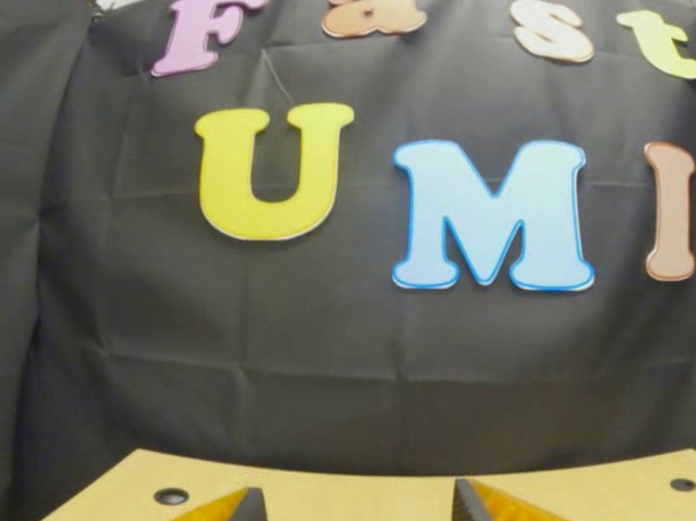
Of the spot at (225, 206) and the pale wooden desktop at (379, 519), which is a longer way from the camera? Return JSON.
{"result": "spot at (225, 206)"}
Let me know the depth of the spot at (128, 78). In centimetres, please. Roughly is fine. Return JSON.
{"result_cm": 95}
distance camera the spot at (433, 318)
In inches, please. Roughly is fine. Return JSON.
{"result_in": 32}
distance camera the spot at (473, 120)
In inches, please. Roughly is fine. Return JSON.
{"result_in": 33}
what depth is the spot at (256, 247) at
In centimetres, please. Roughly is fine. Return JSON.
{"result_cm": 88}
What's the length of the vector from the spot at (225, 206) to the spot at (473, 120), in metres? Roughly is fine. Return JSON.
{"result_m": 0.58}
